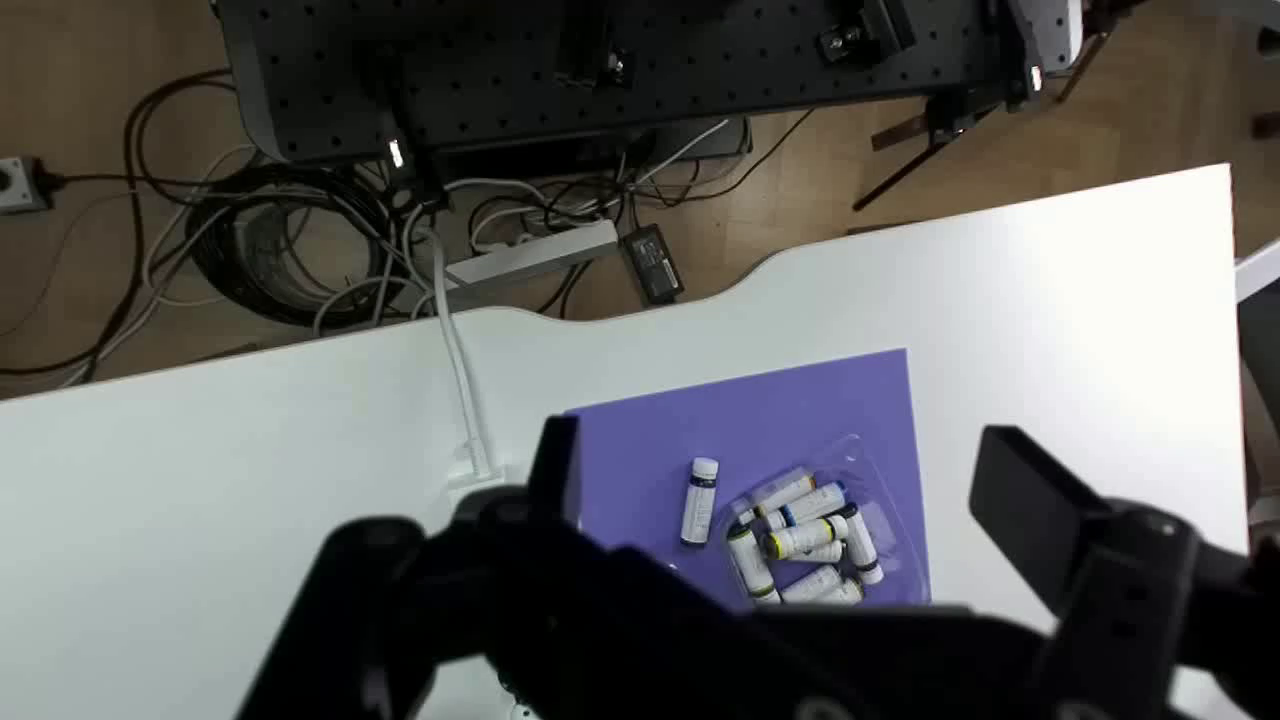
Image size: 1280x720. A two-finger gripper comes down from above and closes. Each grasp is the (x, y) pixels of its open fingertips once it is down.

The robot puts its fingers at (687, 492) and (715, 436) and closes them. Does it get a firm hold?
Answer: No

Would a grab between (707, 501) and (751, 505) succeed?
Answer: No

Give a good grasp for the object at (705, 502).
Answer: [[672, 495], [717, 500]]

